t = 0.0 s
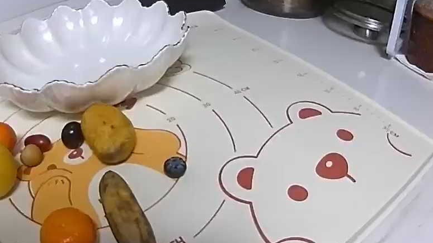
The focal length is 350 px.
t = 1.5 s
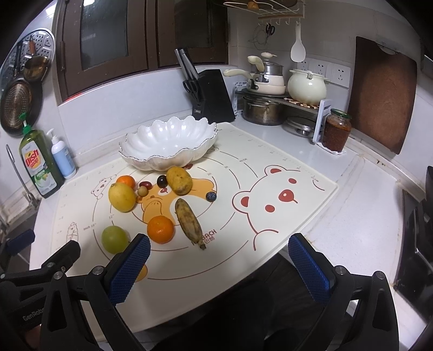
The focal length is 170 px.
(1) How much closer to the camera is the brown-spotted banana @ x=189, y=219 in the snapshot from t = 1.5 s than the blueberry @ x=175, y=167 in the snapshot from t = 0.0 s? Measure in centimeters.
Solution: 5 cm
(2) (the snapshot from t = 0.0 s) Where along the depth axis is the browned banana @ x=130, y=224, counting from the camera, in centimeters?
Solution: 25 cm
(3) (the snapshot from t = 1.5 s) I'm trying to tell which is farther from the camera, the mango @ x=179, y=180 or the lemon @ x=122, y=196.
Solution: the mango
